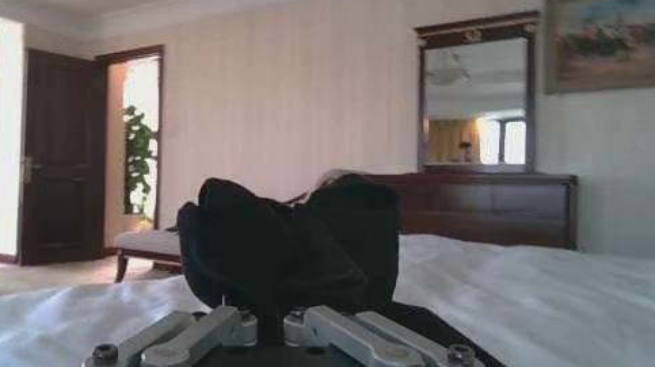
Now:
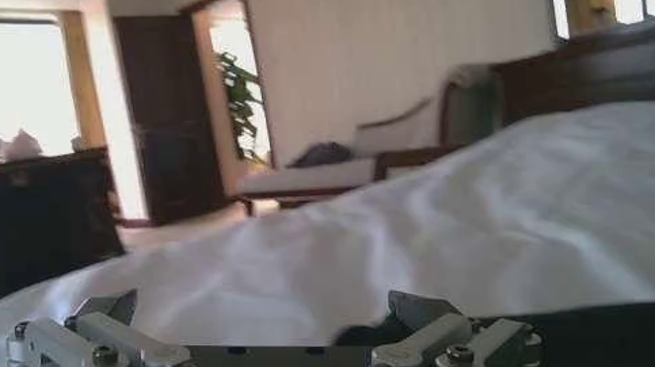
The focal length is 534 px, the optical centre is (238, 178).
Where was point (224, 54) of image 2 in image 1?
[132, 109]
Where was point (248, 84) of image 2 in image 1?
[151, 142]
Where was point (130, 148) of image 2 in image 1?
[16, 181]
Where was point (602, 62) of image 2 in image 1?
[451, 193]
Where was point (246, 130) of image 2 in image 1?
[139, 185]
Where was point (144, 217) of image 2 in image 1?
[13, 254]
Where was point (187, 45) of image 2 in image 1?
[98, 92]
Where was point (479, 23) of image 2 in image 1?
[361, 136]
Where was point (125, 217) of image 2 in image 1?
out of view
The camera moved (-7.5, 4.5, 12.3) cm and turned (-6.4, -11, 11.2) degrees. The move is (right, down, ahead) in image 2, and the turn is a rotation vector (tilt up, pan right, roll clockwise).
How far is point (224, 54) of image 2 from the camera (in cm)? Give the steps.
Match in image 1: (132, 109)
Lens distortion: small
Without the rotation = (132, 109) rotated by (6.4, 11, -11.2) degrees = (217, 62)
Parallax in y = 62 - 54 = 8 px, too small to triangulate
Depth by eye ≈ 530.8 cm
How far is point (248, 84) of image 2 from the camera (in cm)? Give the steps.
Match in image 1: (151, 142)
Lens distortion: small
Without the rotation = (151, 142) rotated by (6.4, 11, -11.2) degrees = (242, 90)
Parallax in x = 242 - 248 = -6 px, too small to triangulate
Depth by eye ≈ 519.2 cm
